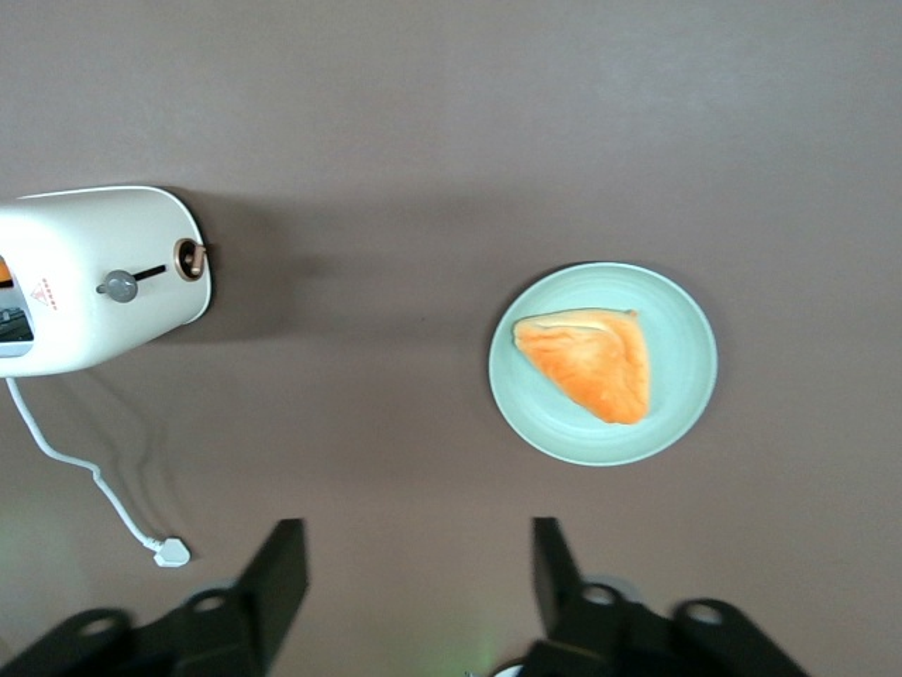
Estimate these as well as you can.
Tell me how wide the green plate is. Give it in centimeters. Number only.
20.2

